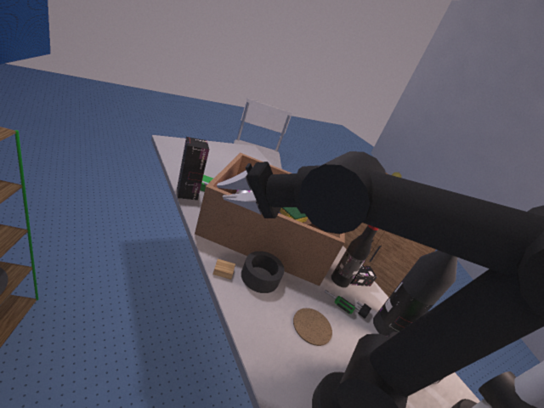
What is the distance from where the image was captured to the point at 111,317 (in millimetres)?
1524

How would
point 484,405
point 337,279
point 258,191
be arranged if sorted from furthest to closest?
point 337,279 → point 484,405 → point 258,191

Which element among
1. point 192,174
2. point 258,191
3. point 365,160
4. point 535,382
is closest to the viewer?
point 365,160

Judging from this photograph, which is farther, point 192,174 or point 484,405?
point 192,174

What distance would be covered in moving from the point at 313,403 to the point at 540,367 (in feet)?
1.421

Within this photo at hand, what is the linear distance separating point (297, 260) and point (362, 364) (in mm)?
375

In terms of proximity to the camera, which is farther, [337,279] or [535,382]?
[337,279]

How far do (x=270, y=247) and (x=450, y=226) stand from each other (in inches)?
21.49

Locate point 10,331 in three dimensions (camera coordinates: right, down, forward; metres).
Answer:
(-1.151, 0.560, 1.324)

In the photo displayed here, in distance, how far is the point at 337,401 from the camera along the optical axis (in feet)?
1.831

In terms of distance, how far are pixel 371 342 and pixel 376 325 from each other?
29.4 centimetres

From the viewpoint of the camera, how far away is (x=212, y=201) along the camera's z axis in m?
0.827

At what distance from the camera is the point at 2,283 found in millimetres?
1247

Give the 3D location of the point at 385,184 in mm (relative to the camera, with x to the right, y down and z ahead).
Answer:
(156, -27, 413)

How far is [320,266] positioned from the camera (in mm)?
847

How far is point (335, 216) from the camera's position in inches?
17.05

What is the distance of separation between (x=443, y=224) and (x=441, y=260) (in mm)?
369

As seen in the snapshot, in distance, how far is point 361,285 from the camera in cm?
93.9

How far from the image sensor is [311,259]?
0.843 m

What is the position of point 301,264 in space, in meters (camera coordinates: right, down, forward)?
(0.084, 0.174, 0.859)

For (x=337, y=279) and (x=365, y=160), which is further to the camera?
(x=337, y=279)

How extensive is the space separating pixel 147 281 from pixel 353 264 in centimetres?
135.2

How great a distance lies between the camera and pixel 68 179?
2.292 metres
